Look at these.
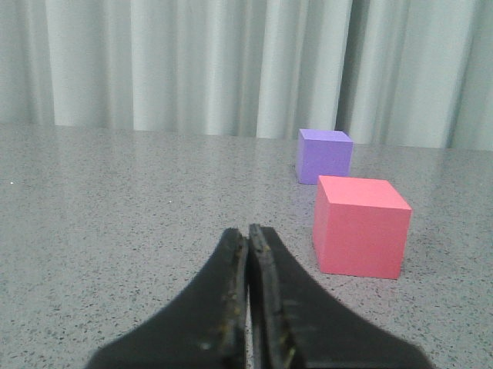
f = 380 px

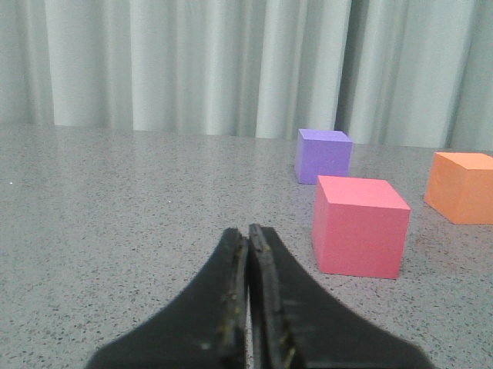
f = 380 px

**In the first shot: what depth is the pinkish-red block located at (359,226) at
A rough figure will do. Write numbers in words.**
twenty-eight centimetres

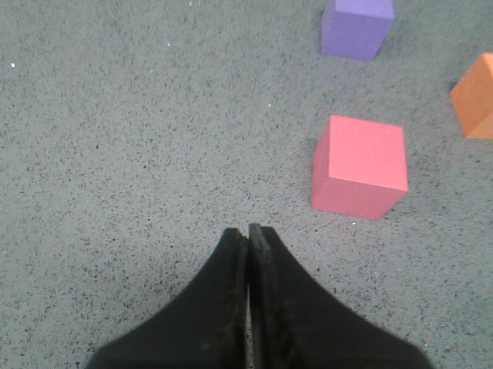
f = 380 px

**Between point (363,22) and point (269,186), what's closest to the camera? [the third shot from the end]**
point (269,186)

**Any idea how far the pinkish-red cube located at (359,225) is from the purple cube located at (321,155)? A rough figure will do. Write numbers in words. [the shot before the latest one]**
twenty centimetres

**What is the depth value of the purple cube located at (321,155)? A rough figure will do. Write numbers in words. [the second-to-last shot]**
forty-eight centimetres

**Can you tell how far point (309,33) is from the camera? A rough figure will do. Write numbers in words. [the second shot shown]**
sixty-nine centimetres

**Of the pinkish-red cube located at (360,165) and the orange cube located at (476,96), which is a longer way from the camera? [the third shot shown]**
the orange cube

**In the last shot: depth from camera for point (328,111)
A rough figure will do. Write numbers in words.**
forty centimetres

